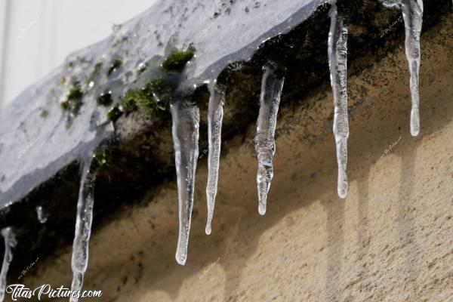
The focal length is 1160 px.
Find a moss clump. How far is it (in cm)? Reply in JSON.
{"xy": [178, 60], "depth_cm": 97.2}
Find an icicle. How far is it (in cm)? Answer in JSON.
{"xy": [184, 166], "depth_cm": 95.6}
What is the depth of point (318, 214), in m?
0.966
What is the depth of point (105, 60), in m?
1.066
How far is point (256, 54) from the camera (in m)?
0.907
